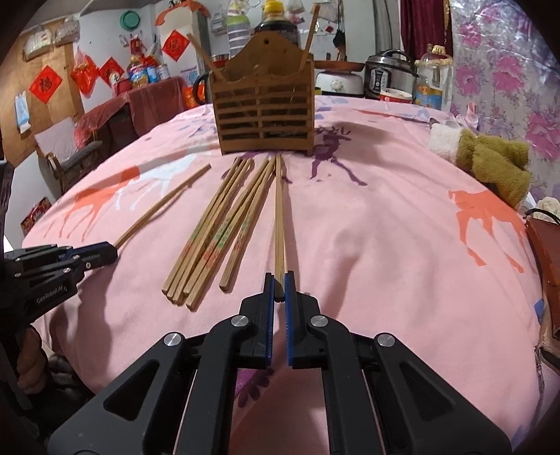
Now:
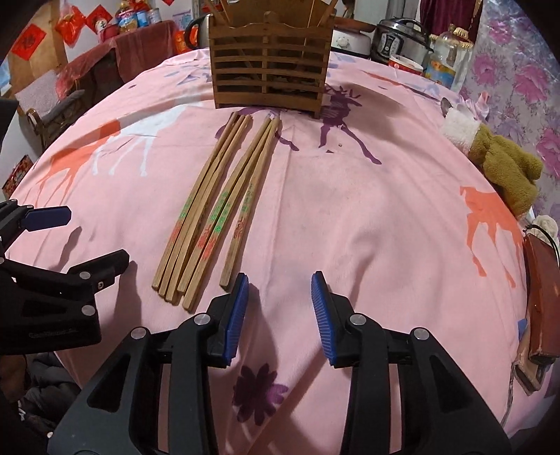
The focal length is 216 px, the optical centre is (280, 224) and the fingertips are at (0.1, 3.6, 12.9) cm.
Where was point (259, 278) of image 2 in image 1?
[254, 281]
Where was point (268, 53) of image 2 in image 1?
[261, 102]
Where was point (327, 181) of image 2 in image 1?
[317, 203]
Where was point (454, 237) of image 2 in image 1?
[445, 235]
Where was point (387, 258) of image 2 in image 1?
[375, 260]
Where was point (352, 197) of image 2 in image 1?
[340, 214]
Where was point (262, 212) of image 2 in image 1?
[259, 231]
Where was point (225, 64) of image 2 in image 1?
[227, 115]
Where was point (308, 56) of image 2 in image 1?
[295, 101]
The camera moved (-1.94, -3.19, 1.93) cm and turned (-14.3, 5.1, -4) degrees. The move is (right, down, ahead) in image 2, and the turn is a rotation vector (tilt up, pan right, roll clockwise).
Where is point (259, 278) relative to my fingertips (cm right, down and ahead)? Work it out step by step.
In image 1: (254, 281)
Lens distortion: small
Corrected for the turn = (254, 281) rotated by (14.3, -5.1, 4) degrees = (233, 224)
Shift in y = 224 - 278 = -54 px
Pixels from centre = 224 - 224 = 0 px
Depth = (focal length * move down - pixels from centre * move ahead) / shift = (216 * (-3.19) - 0 * 1.93) / (-54) = (-689.04 - 0) / (-54) = -689.04 / (-54) = 12.8 cm
Right of the camera = (x - centre x) * depth / focal length = (259 - 280) * 12.8 / 216 = -1.2 cm
Down from the camera = (y - centre y) * depth / focal length = (278 - 224) * 12.8 / 216 = 3.2 cm
From the fingertips = (right, down, depth) - fingertips = (-1.2, 3.2, 12.8) - (0.1, 3.6, 12.9) = (-1.3, -0.4, -0.1) cm
Between the fingers? yes
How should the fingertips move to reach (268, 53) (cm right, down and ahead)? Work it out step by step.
In image 1: (261, 102)
Lens distortion: too large to triangulate
Depth by eye ~ 19.1 cm
Right of the camera ~ -1.3 cm
Down from the camera ~ -19.7 cm
From the fingertips = (right, down, depth) - fingertips = (-1.3, -19.7, 19.1) - (0.1, 3.6, 12.9) = (-1.4, -23.3, 6.2) cm
Between the fingers? no
